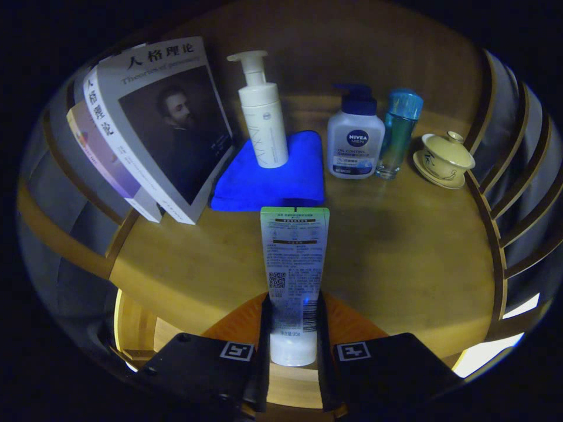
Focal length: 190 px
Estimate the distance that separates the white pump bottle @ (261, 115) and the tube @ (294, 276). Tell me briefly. The real-world distance between the white pump bottle @ (261, 115) and the tube @ (294, 276) is approximately 18.8 cm.
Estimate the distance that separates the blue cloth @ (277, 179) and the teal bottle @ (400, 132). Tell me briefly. The real-world distance between the blue cloth @ (277, 179) and the teal bottle @ (400, 132) is approximately 16.2 cm.
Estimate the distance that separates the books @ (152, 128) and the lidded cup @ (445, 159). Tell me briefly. The real-world distance between the books @ (152, 128) and the lidded cup @ (445, 159) is approximately 33.1 cm.
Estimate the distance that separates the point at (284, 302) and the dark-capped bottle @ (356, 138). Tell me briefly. The real-world distance between the point at (284, 302) and the dark-capped bottle @ (356, 138) is approximately 19.4 cm.
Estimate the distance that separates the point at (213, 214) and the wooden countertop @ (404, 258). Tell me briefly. The real-world distance between the point at (213, 214) and the wooden countertop @ (404, 258) is approximately 23.7 cm.
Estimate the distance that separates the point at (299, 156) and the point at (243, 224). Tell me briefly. The real-world distance between the point at (299, 156) and the point at (243, 224) is approximately 13.1 cm.
